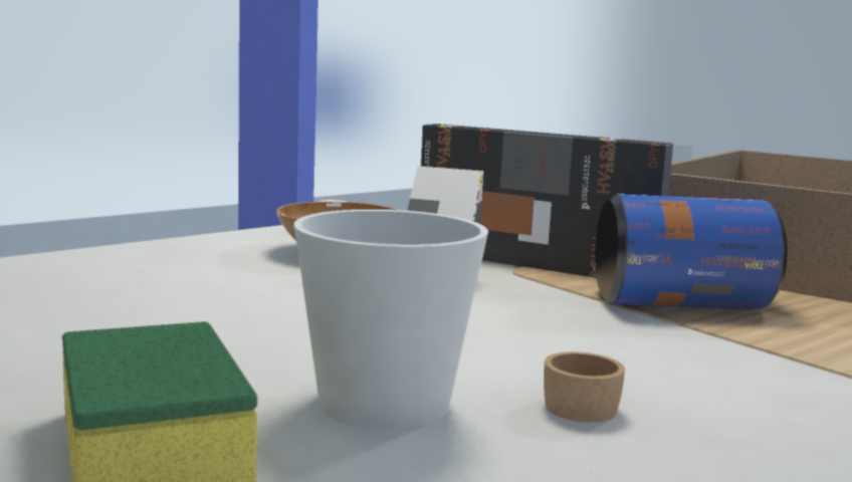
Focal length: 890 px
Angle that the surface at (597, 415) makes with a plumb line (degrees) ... 10
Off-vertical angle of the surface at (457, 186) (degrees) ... 38
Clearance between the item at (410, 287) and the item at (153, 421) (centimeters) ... 3.9
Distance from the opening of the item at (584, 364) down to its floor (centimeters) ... 1.6
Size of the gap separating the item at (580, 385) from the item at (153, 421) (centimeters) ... 14.3
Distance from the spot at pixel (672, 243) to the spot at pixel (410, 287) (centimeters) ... 26.1
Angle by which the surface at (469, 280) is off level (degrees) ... 80
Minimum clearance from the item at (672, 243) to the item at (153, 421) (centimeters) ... 27.8
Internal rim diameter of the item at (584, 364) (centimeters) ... 3.2
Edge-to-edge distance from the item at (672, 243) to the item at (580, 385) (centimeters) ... 14.5
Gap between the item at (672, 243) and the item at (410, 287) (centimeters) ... 17.7
